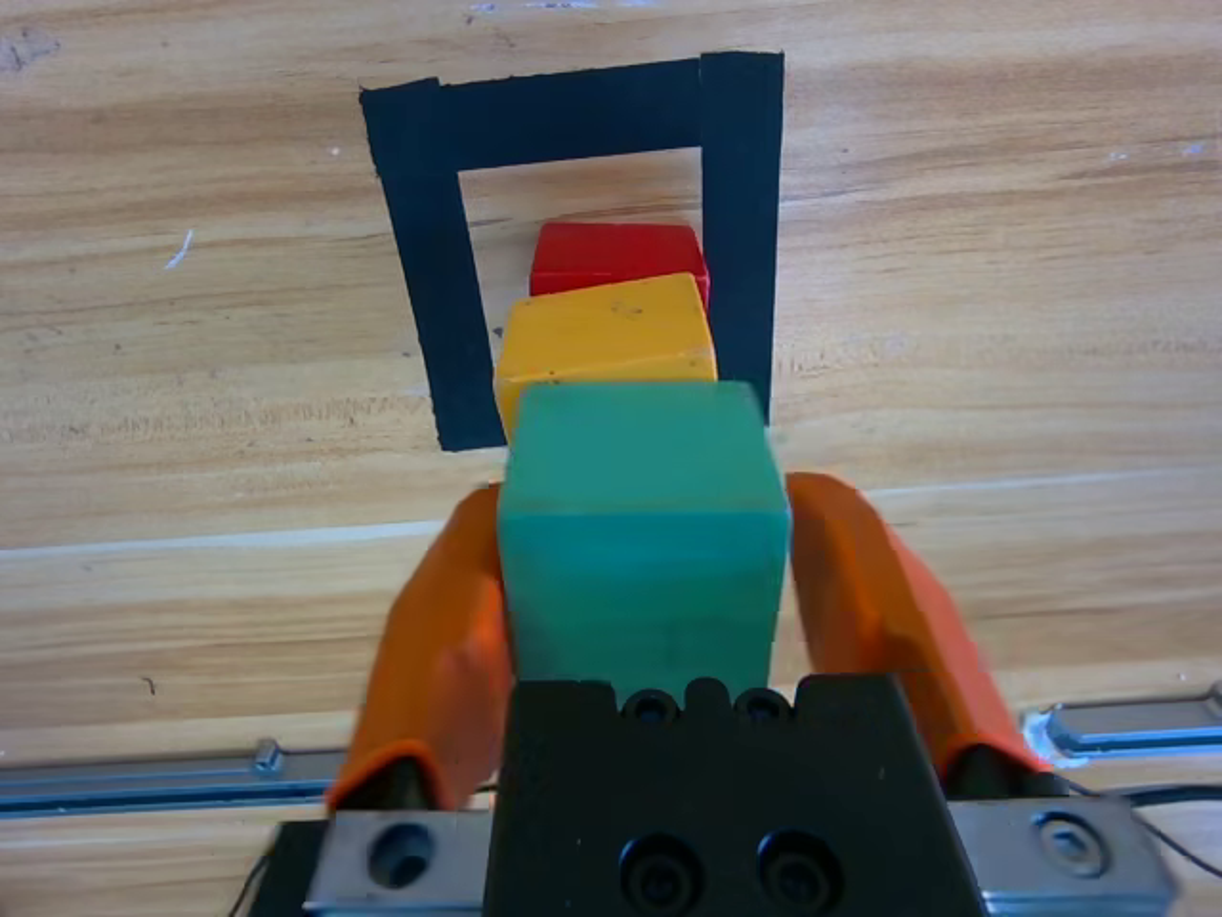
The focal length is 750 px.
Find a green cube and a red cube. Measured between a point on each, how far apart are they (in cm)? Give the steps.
Green cube: at (642, 537), depth ≈ 10.5 cm
Red cube: at (619, 251), depth ≈ 18.0 cm
Difference in the image plane ≈ 6.1 cm
Depth difference = 18.0 - 10.5 = 7.5 cm
Straight-line distance = √(difference in the image plane² + depth difference²) = √(6.1² + 7.5²) = 9.7 cm
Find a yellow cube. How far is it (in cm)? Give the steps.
Pixel: (606, 342)
Edge pixels: (496, 376), (702, 314)
Size in pixels = √((702 - 496)² + (376 - 314)²) = 215 px
Physical size ≈ 4.1 cm
Depth = focal length × physical size / size in pixels = 750 × 4.1 / 215 = 14.3 cm
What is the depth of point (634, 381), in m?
0.135
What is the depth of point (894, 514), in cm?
25.1
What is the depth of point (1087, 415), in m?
0.231
